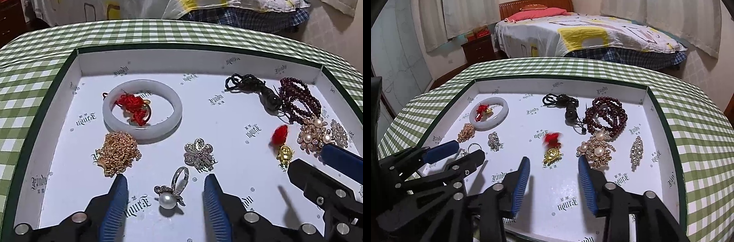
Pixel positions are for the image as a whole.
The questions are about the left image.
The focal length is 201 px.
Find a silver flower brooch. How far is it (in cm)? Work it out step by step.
Pixel: (199, 154)
Edges: (194, 140), (203, 170)
Size in pixels = √((203 − 194)² + (170 − 140)²) = 31 px
Physical size ≈ 2.4 cm
Depth = focal length × physical size / size in pixels = 201 × 2.4 / 31 = 15.6 cm
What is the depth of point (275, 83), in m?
0.225
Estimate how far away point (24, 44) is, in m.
0.330
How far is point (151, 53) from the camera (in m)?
0.206
